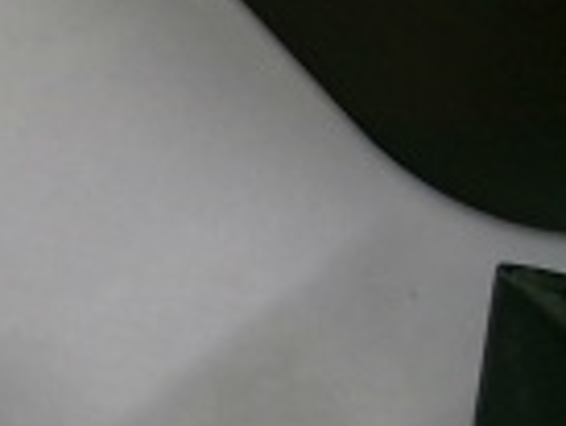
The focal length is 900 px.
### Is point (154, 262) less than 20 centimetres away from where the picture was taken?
yes

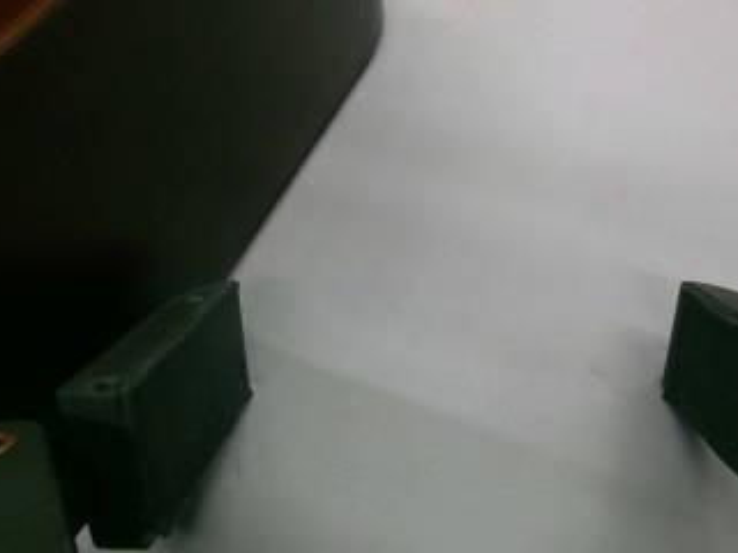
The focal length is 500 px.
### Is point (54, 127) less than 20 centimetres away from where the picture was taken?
yes

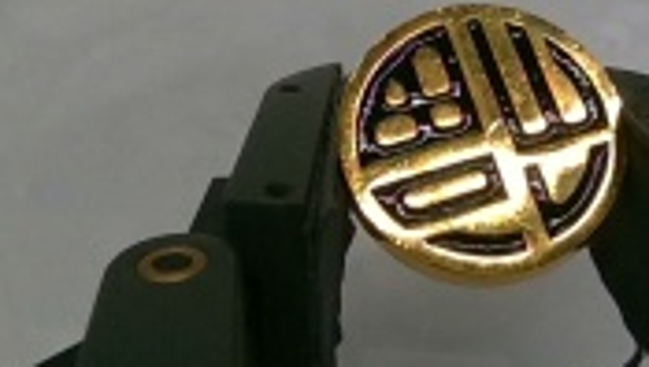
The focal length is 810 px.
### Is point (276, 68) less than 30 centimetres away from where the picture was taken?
yes

